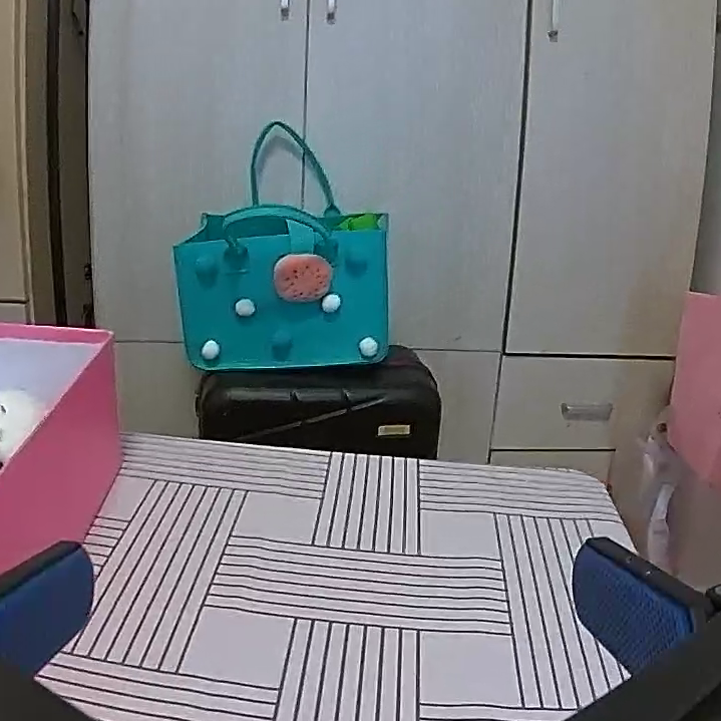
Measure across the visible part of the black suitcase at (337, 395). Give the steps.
Real size ≈ 35.5 cm
Edge pixels: (199, 385), (442, 404)
Apparent size = √((442 − 199)² + (404 − 385)²) = 244 px
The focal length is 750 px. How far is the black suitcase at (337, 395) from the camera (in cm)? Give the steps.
Depth = focal length × real size / apparent size = 750 × 35.5 / 244 = 109.1 cm
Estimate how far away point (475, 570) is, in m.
0.471
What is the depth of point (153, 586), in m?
0.437
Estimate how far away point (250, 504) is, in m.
0.533
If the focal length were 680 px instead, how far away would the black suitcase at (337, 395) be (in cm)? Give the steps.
Depth = focal length × real size / apparent size = 680 × 35.5 / 244 = 98.9 cm
